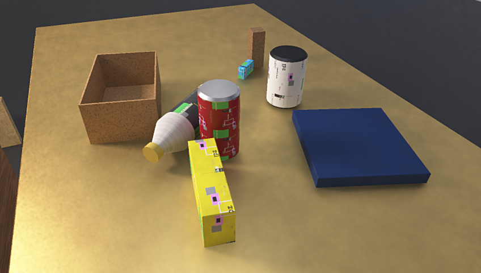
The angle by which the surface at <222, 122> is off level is 90 deg.
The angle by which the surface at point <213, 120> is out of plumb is 0 deg.
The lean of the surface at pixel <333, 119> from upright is 90 deg.
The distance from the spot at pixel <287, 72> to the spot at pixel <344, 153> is 19.2 cm.
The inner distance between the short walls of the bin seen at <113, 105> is 19.7 cm.
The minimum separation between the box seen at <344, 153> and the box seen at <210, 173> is 14.3 cm.
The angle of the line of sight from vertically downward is 53 deg.
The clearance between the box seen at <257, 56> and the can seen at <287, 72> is 12.7 cm.
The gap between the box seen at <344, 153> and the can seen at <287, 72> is 3.3 cm.
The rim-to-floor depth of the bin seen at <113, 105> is 7.8 cm.
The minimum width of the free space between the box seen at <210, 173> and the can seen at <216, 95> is 1.1 cm.
